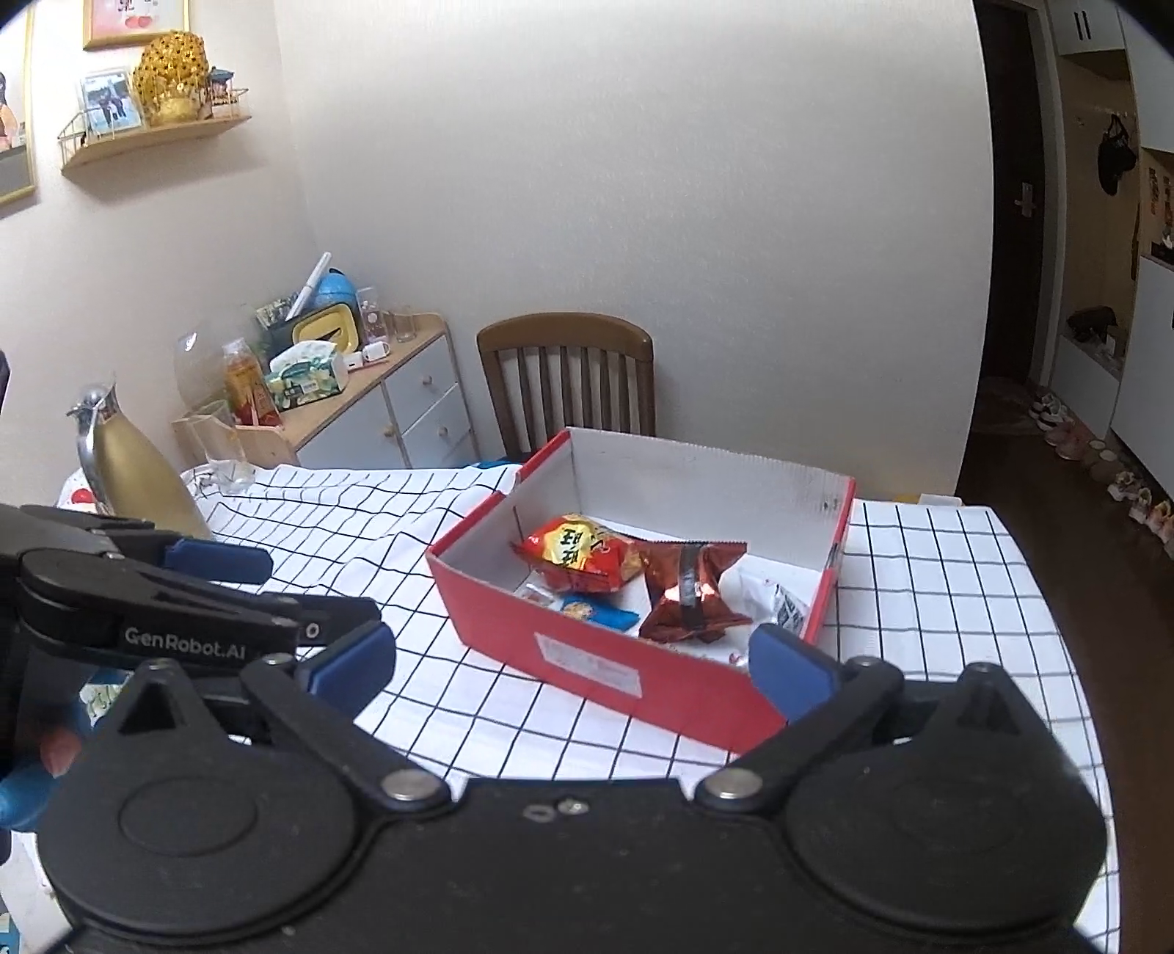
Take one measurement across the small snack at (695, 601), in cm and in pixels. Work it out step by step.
Actual span: about 7.1 cm
Edges: (695, 541), (695, 636)
Span in the image = 636 - 541 = 95 px
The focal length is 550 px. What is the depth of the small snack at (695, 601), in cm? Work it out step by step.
Depth = focal length * actual span / span in the image = 550 * 7.1 / 95 = 41.1 cm
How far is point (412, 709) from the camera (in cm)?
40.8
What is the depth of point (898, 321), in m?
0.992
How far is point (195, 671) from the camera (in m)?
0.118
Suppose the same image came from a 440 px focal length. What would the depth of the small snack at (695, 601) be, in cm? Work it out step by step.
Depth = focal length * actual span / span in the image = 440 * 7.1 / 95 = 32.9 cm
